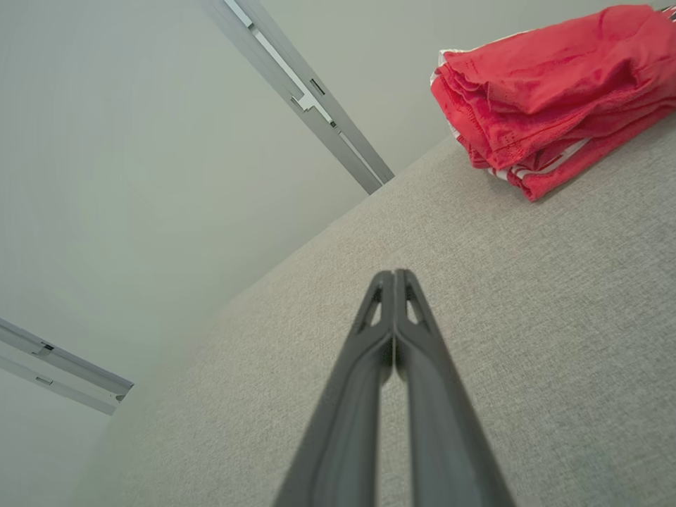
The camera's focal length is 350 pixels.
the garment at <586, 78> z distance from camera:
19.8 centimetres
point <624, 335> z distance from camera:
15.2 centimetres
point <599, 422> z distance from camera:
14.1 centimetres
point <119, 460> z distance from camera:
47.4 centimetres
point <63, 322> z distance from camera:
100.8 centimetres
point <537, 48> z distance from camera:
25.1 centimetres
